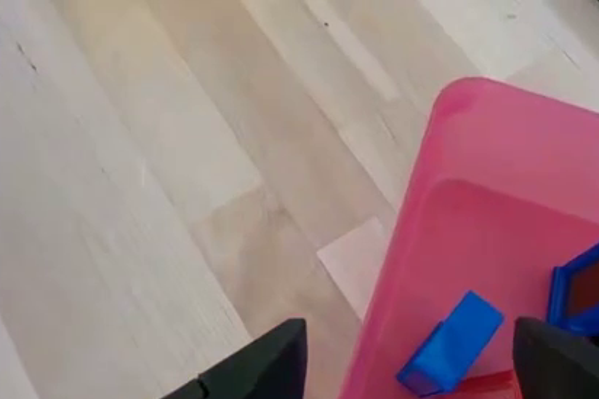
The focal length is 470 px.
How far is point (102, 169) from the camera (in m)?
0.247
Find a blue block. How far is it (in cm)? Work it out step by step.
Pixel: (433, 372)
Opposite edges: (432, 333), (472, 364)
Apparent size = √((472 - 432)² + (364 - 333)²) = 51 px
Physical size ≈ 1.7 cm
Depth = focal length × physical size / apparent size = 470 × 1.7 / 51 = 15.7 cm
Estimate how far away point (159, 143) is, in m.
0.253
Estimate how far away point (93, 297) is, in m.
0.226
